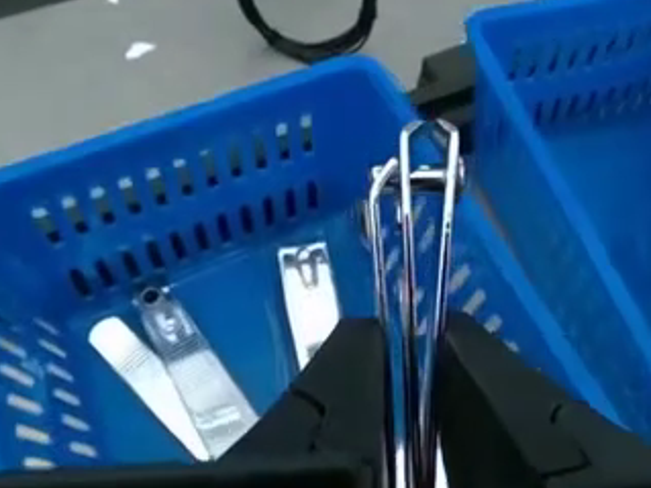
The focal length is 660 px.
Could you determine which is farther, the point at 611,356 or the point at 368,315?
the point at 368,315

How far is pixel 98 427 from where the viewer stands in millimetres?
177

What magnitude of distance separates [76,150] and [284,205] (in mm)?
64

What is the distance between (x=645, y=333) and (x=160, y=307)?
0.409ft

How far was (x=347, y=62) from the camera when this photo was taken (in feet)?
0.55

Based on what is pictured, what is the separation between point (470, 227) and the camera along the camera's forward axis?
147 mm

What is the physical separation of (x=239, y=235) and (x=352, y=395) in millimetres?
129

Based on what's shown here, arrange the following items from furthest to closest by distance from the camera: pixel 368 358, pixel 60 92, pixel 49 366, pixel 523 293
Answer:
pixel 60 92, pixel 49 366, pixel 523 293, pixel 368 358

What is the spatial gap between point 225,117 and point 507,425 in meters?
0.12

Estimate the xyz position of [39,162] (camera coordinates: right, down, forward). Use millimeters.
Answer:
(-65, -19, 152)

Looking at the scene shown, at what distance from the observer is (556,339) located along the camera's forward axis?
0.14 m

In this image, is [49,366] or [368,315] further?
[368,315]

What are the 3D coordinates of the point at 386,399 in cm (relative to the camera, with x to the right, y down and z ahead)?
(0.7, 1.8, 7.7)

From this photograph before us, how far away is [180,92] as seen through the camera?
129.1cm

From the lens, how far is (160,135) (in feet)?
0.52

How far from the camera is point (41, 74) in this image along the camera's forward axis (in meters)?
1.30

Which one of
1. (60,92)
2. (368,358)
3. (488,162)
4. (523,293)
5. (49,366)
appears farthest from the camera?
(60,92)

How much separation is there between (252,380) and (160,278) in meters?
0.04

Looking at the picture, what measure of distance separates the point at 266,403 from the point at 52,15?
1.42m

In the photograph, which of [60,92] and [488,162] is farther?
[60,92]

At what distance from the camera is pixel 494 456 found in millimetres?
71

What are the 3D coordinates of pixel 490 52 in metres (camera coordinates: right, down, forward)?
(0.047, -0.054, 0.183)

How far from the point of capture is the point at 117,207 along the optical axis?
0.17 meters
